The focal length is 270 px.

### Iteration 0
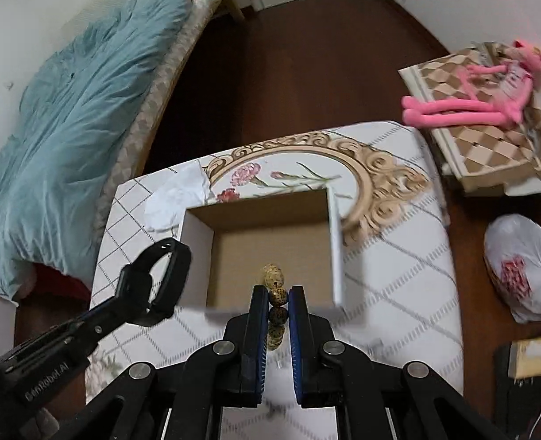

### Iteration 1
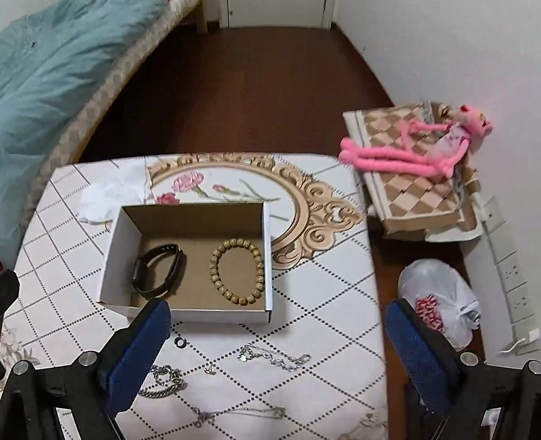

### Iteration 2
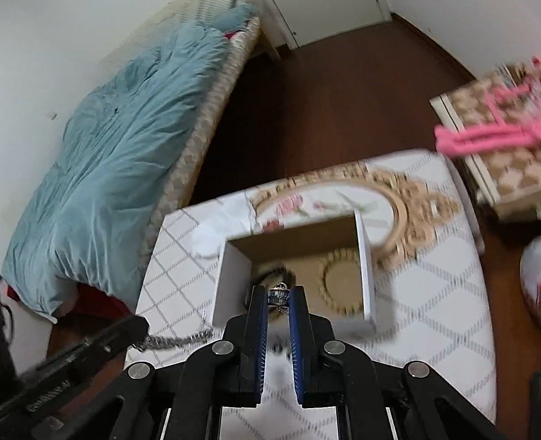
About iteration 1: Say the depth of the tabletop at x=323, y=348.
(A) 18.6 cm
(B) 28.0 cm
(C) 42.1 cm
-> (B)
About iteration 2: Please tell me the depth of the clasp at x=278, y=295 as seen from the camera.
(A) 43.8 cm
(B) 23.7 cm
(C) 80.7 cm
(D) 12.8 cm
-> (D)
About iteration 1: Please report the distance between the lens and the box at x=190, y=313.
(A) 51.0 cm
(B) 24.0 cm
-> (B)
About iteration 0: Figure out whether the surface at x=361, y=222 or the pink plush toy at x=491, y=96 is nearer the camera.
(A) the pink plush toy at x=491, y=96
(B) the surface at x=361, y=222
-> (B)
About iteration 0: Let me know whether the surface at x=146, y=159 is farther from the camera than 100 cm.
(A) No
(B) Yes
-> (A)
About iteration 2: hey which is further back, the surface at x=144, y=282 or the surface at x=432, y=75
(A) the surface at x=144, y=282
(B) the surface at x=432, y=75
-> (B)
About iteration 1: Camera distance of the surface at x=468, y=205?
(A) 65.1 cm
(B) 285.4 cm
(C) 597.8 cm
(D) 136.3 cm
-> (A)
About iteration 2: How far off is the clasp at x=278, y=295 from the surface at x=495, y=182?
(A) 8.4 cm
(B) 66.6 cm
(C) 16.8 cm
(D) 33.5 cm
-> (B)
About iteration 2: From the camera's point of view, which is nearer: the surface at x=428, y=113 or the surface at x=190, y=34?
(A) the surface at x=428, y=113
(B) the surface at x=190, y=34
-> (A)
